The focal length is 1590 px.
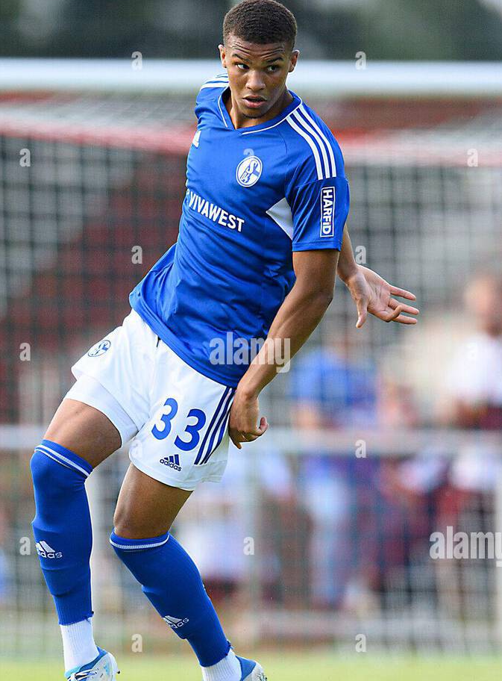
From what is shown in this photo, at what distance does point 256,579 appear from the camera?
10.9 m

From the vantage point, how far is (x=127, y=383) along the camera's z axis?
526 cm

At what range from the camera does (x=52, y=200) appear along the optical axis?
38.7 ft

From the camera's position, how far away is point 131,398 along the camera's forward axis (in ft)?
17.2

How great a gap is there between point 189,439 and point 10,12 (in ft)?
68.8

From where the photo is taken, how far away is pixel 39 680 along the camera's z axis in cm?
919

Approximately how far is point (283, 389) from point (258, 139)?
6.81m

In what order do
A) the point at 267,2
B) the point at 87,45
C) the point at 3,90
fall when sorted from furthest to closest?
the point at 87,45
the point at 3,90
the point at 267,2

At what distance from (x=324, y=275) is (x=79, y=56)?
21.1 meters

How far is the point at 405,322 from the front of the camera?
5.49 metres

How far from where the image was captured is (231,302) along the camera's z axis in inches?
208

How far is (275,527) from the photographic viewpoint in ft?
38.3

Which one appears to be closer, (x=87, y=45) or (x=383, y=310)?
(x=383, y=310)

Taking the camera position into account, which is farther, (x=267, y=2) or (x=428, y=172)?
(x=428, y=172)

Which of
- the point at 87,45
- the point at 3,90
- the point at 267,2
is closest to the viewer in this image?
the point at 267,2

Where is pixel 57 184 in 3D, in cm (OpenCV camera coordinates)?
(-145, -116, 1188)

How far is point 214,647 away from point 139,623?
6.06 m

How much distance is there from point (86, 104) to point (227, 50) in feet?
22.7

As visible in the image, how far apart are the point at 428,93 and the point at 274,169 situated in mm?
5897

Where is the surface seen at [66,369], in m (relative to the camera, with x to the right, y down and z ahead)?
(-1.50, 0.23, 12.93)

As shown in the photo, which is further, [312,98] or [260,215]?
[312,98]

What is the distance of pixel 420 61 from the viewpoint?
27374 millimetres

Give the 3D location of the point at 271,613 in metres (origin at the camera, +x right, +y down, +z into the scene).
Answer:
(0.15, 2.00, 11.59)
